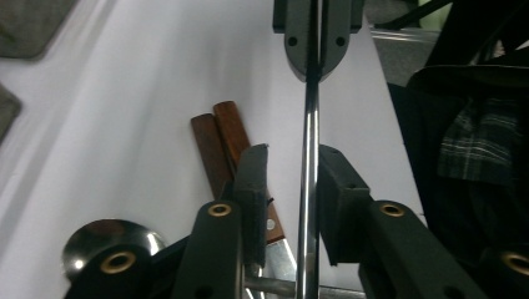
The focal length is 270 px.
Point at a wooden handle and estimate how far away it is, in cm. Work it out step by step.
Position in the image: (206, 132)
Edges: (203, 158), (225, 152)
Apparent size = sqrt((225 - 203)^2 + (158 - 152)^2) = 23 px
Real size: about 1.4 cm
Distance = focal length * real size / apparent size = 270 * 1.4 / 23 = 16.4 cm
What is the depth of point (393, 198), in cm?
17.3
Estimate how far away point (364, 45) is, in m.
0.239
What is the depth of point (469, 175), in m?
0.260
